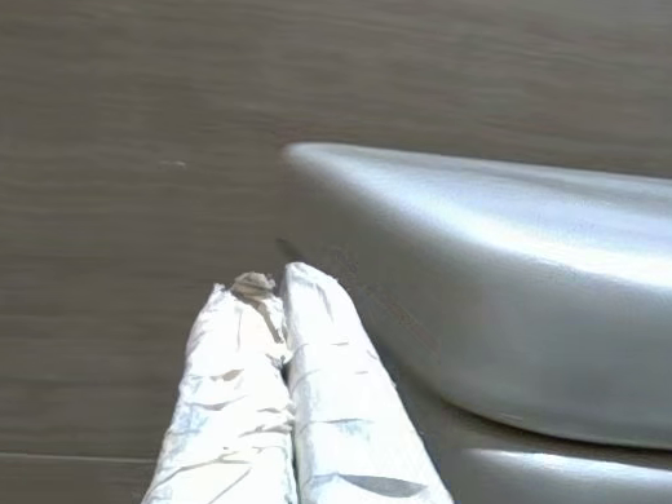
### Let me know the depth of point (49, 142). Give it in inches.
14in

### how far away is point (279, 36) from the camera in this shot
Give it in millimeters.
364mm

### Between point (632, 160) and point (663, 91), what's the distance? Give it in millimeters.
32mm

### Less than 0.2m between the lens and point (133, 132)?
No

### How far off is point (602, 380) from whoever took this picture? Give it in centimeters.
13cm

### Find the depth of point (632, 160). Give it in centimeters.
42cm

